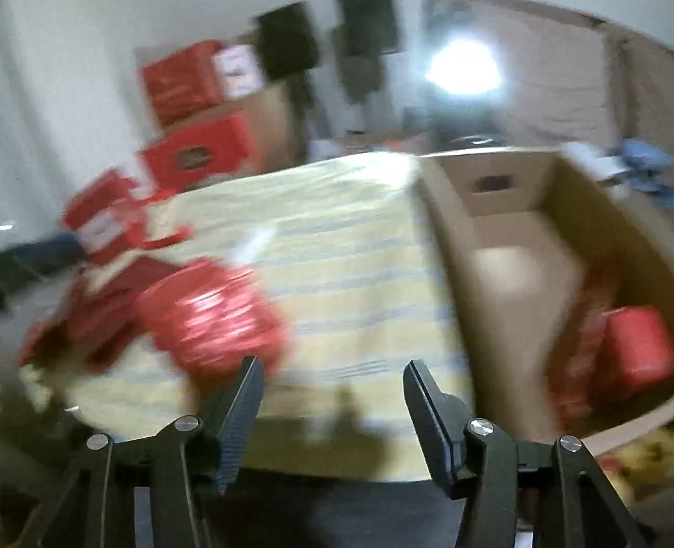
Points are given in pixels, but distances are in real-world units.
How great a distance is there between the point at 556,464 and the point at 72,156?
0.81 metres

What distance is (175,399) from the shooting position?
9.06 inches

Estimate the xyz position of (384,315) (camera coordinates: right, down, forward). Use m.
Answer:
(0.039, 0.034, 0.259)

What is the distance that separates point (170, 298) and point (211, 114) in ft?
2.62

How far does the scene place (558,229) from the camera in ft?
1.30

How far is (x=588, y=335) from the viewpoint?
0.22 m

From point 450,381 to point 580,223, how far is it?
1.085ft

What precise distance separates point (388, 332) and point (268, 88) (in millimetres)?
819

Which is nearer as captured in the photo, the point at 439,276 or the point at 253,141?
the point at 439,276

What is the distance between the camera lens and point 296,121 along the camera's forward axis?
1.07 meters

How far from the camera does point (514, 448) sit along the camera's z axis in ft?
0.21

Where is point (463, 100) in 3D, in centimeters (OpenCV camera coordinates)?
(27.2, -37.4, 57.2)

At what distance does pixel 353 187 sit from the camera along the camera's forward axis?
417mm

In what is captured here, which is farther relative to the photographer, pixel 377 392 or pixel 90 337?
pixel 90 337

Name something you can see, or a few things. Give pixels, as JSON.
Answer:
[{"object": "red carton", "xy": [637, 351]}]

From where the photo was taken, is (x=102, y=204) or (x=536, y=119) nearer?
(x=102, y=204)

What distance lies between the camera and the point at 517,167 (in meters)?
0.40

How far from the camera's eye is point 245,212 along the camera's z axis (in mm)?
433
